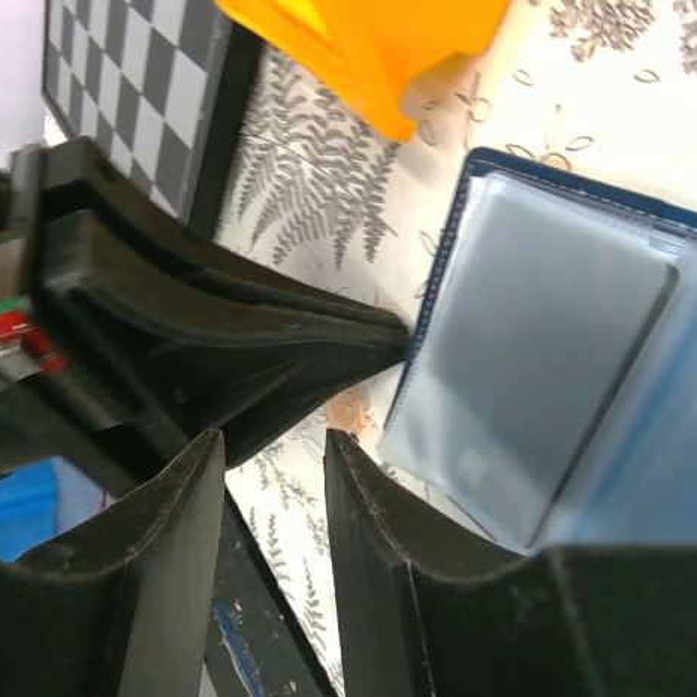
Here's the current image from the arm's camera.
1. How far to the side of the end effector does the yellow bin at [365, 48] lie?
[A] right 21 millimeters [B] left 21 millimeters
A
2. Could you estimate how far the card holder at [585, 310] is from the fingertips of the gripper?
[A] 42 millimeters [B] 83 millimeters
B
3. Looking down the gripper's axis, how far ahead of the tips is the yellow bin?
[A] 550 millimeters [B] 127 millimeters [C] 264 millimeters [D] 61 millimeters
D
